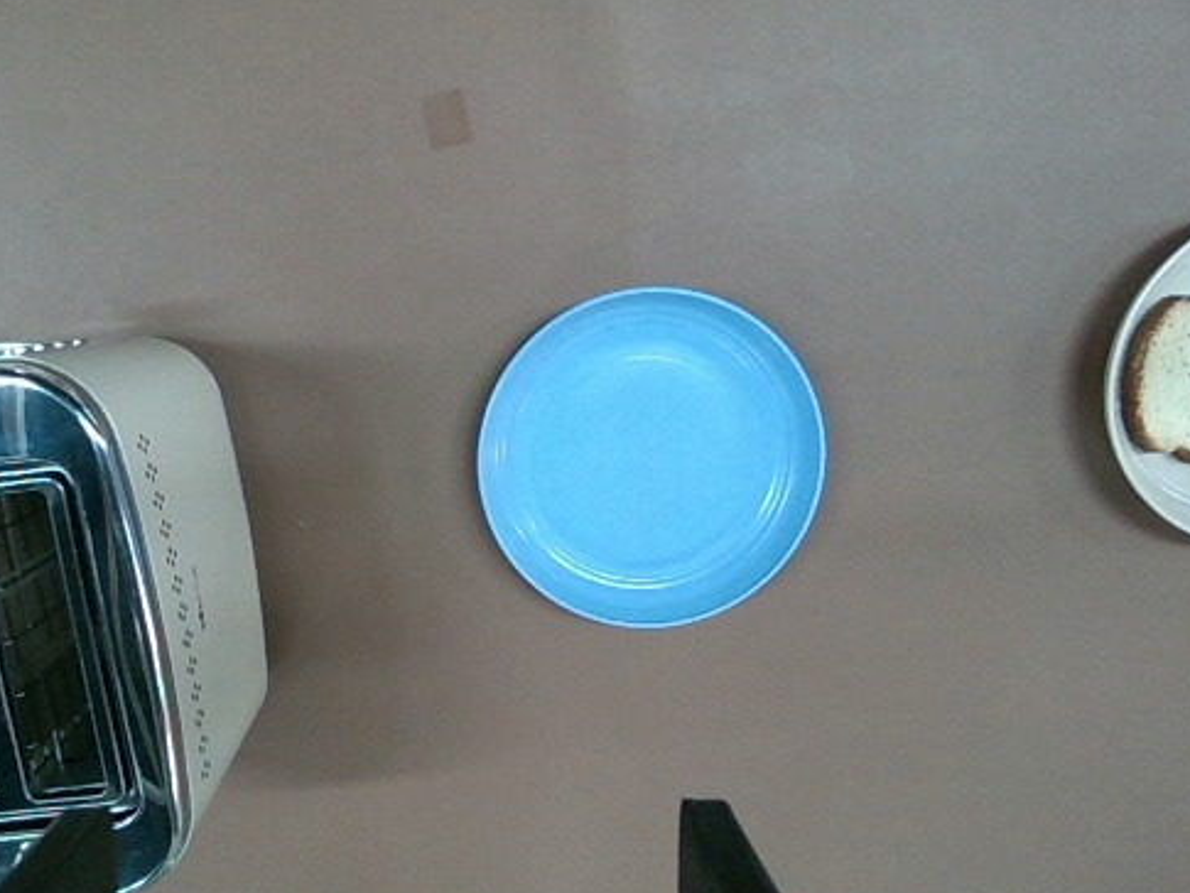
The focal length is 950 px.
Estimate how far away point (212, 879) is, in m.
0.625
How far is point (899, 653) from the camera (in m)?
0.588
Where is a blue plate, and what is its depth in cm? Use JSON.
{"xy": [648, 440], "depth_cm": 55.7}
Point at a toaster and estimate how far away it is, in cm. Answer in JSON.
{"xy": [67, 464], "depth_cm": 38.7}
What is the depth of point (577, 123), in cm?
53.3
